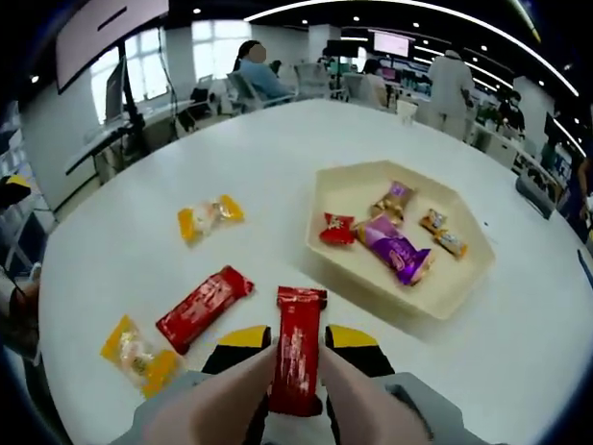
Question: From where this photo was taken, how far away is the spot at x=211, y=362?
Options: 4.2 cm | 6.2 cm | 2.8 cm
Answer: 6.2 cm

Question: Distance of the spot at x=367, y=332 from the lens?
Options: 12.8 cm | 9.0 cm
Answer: 12.8 cm

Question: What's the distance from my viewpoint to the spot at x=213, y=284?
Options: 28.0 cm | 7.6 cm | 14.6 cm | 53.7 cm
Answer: 14.6 cm

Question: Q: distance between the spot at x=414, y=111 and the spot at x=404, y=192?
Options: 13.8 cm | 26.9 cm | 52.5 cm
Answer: 52.5 cm

